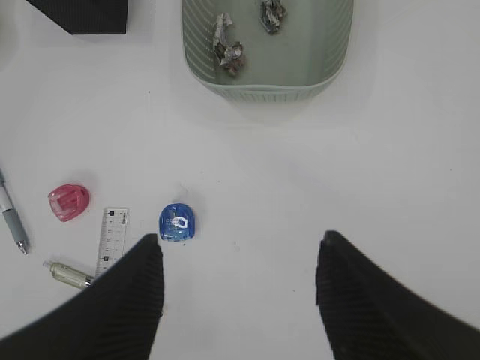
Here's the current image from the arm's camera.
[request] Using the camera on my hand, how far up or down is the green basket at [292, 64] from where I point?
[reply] 0.6 cm up
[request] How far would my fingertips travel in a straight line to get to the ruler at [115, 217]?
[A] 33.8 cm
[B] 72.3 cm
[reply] A
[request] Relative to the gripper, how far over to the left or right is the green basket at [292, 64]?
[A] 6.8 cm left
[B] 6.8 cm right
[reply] B
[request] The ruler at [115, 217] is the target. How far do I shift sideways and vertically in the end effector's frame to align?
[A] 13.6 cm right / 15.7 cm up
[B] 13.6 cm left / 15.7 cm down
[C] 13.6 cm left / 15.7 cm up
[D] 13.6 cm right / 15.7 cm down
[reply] B
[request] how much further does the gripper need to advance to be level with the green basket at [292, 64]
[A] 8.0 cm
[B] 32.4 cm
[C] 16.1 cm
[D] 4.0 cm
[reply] B
